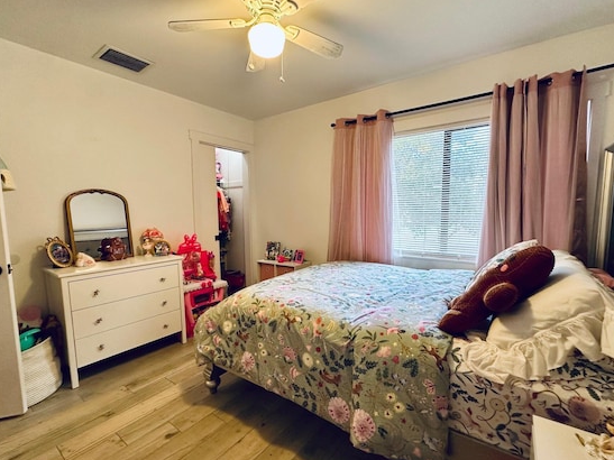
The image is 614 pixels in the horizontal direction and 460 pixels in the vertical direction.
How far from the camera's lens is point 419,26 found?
2.03 meters

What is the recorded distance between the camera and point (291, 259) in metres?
3.55

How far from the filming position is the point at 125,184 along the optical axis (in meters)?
2.72

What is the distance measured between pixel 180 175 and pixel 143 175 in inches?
15.5

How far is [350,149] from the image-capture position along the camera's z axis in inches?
120

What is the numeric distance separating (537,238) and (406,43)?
1752mm

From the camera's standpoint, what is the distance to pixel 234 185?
4421mm

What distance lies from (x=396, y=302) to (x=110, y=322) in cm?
215

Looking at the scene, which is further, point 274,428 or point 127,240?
point 127,240

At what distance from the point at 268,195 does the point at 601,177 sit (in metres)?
3.16

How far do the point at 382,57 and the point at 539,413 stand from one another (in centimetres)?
252

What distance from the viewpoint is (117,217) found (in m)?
2.67

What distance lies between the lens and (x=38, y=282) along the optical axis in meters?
2.20

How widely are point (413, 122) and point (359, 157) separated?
582 millimetres

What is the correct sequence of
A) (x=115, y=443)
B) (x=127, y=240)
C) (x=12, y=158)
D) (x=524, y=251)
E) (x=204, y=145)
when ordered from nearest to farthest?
(x=524, y=251) → (x=115, y=443) → (x=12, y=158) → (x=127, y=240) → (x=204, y=145)

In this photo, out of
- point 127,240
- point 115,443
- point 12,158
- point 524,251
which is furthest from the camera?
point 127,240

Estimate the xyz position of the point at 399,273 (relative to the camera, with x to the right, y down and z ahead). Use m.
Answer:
(0.76, 0.37, 2.38)

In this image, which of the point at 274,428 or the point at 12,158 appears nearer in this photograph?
the point at 274,428

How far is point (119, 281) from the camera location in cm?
223

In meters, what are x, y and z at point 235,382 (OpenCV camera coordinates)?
(-0.54, 1.15, 2.08)

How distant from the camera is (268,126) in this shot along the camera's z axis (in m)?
3.81

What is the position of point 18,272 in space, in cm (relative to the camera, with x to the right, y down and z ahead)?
(-221, 33, 211)

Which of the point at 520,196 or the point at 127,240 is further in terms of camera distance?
the point at 127,240
